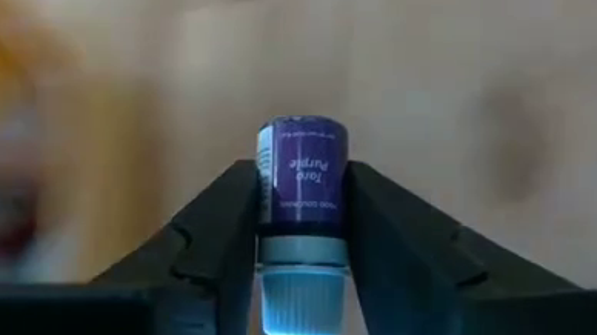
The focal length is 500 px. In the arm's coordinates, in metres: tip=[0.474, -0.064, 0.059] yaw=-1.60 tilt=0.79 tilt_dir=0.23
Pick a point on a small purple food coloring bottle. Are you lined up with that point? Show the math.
Small purple food coloring bottle: pixel (302, 166)
Where the gripper would land if lowered straight down: (307, 187)
Gap right in the picture ≈ 0.002 m
Gap up in the picture ≈ 0.000 m
Picture right, in the arm's axes = (cos(yaw), sin(yaw)) = (cos(-1.60), sin(-1.60)) = (-0.029, -1.000)
Picture up, in the arm's axes = (-sin(yaw), cos(yaw)) = (1.000, -0.029)
Move = gap right × picture right + gap up × picture up = 0.002 × (-0.029, -1.000) + 0.000 × (1.000, -0.029) = (0.000, -0.002) m
New position = tip + move = (0.474, -0.064) + (0.000, -0.002) = (0.474, -0.066) m
Distance to move = √(0.000² + (-0.002)²) = 0.002 m
Lined up (within 0.02 m)? 0.002 < 0.02, so yes
